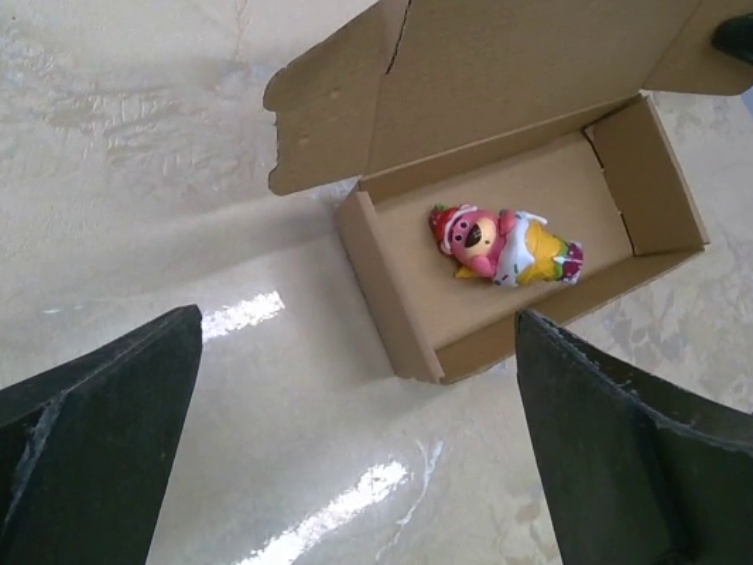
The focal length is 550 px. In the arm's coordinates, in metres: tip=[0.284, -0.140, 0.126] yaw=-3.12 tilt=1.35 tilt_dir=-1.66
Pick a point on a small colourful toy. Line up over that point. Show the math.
Small colourful toy: at (507, 247)
Going straight down, the gripper lands at: (239, 395)
Offset right in the picture ≈ 0.113 m
Offset up in the picture ≈ 0.074 m
Picture right, in the arm's axes = (cos(yaw), sin(yaw)) = (cos(-3.12), sin(-3.12)) = (-1.000, -0.022)
Picture up, in the arm's axes = (-sin(yaw), cos(yaw)) = (0.022, -1.000)
Move = offset right × picture right + offset up × picture up = 0.113 × (-1.000, -0.022) + 0.074 × (0.022, -1.000) = (-0.111, -0.076) m
Goal = tip + move = (0.284, -0.140) + (-0.111, -0.076) = (0.173, -0.216) m
Length of the move = √((-0.111)² + (-0.076)²) = 0.135 m
Lined up before the move (within 0.02 m)? 0.135 ≥ 0.02, so no
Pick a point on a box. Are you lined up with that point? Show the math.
Box: at (538, 6)
Going straight down, the gripper lands at: (239, 395)
Offset right in the picture ≈ 0.056 m
Offset up in the picture ≈ 0.119 m
Picture right, in the arm's axes = (cos(yaw), sin(yaw)) = (cos(-3.12), sin(-3.12)) = (-1.000, -0.022)
Picture up, in the arm's axes = (-sin(yaw), cos(yaw)) = (0.022, -1.000)
Move = offset right × picture right + offset up × picture up = 0.056 × (-1.000, -0.022) + 0.119 × (0.022, -1.000) = (-0.053, -0.120) m
Goal = tip + move = (0.284, -0.140) + (-0.053, -0.120) = (0.231, -0.260) m
Length of the move = √((-0.053)² + (-0.120)²) = 0.131 m
Lined up (within 0.02 m)? 0.131 ≥ 0.02, so no
